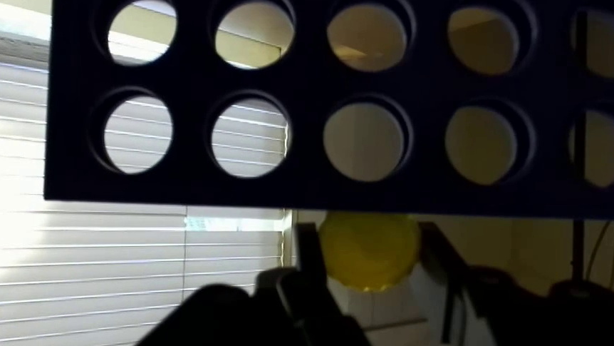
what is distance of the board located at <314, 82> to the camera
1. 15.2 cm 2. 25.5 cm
1.
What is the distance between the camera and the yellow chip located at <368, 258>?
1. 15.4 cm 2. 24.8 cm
1.
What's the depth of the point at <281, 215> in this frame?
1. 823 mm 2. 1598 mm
1.
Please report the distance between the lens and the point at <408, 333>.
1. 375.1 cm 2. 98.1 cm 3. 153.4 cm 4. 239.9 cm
2.
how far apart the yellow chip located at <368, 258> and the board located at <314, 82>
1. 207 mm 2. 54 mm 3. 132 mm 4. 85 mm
2.
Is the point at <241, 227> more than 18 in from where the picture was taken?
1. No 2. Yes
2.
